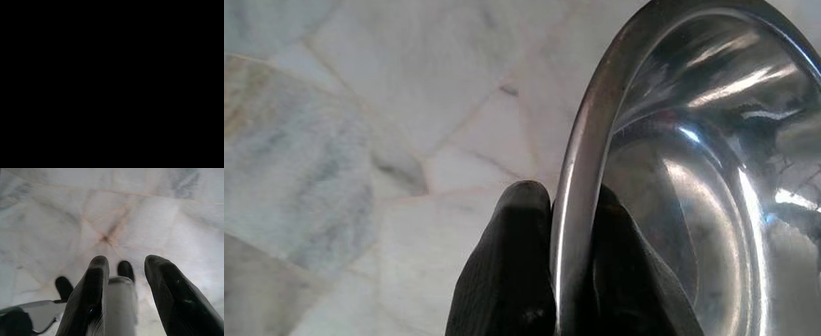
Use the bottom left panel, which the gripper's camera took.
Input: Pixel column 194, row 186 — depth (cm)? Answer in JSON.
Output: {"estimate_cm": 60.4}
Input: Give the depth of pixel column 108, row 248 relative to the camera. [cm] Answer in JSON.
Output: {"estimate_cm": 64.5}
Input: Compute the depth of pixel column 218, row 266 in camera coordinates. [cm] Answer in JSON.
Output: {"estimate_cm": 58.6}
Input: Give me the depth of pixel column 181, row 241. [cm] Answer in JSON.
Output: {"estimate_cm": 60.5}
Input: I'm trying to figure out how much farther back pixel column 34, row 235 is than pixel column 162, row 254. Any idea (cm)? Answer in JSON.
Output: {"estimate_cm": 16.5}
Input: How far away does pixel column 82, row 196 sit from the point where this was shot (cm)? Answer in JSON.
Output: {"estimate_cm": 67.9}
Input: Q: distance between pixel column 108, row 248 and pixel column 218, row 266 (cm)? Answer in JSON.
Output: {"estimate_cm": 46.9}
Input: I need the actual distance from pixel column 194, row 186 to pixel column 162, row 254, not the on-screen one. [cm] Answer in JSON.
Output: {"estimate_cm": 32.6}
